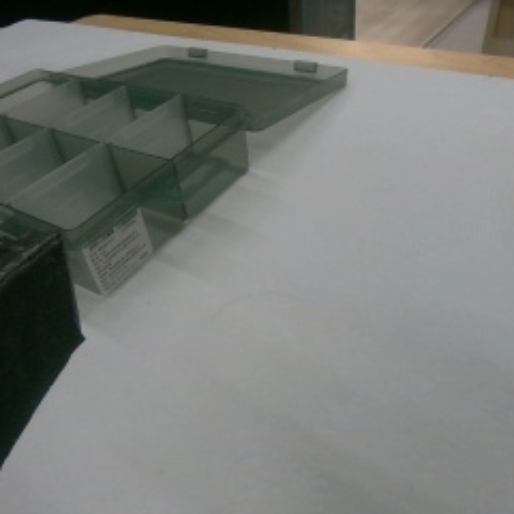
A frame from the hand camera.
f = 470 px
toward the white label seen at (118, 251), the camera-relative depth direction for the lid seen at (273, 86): closer
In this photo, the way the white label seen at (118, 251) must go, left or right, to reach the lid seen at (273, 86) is right.
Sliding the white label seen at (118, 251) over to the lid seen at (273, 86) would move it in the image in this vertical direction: up.
